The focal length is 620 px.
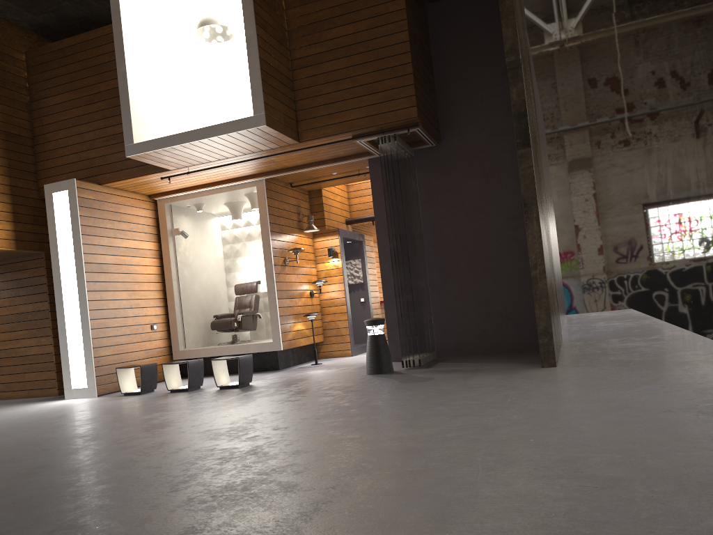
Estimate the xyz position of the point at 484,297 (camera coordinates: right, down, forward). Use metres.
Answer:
(1.81, -0.02, 8.67)

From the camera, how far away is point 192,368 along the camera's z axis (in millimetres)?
8068

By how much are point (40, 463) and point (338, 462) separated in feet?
7.47

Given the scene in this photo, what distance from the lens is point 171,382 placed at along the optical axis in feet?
27.0

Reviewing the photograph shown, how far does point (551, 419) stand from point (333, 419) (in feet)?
5.44

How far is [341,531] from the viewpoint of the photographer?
2311 mm

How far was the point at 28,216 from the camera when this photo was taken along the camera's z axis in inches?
365

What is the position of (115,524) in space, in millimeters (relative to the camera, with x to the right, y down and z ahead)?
(-1048, 987, 2688)

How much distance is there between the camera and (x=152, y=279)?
10008 millimetres

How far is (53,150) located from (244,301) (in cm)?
389

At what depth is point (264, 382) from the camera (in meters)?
8.19

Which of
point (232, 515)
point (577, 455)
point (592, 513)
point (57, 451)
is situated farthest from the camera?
point (57, 451)

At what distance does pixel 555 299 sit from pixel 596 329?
10.4 ft

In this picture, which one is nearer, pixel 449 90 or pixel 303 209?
pixel 449 90

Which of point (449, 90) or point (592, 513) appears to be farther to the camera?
point (449, 90)

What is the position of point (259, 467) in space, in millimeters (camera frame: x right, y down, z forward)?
(-546, 947, 3465)

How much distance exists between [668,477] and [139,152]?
7.06 meters

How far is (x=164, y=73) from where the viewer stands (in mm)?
8560

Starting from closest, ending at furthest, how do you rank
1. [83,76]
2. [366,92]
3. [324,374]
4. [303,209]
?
[366,92], [324,374], [83,76], [303,209]

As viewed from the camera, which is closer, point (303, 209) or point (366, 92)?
point (366, 92)

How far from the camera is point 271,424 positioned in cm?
482

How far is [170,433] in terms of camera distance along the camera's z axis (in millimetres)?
4909

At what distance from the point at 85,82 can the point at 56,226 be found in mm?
2227
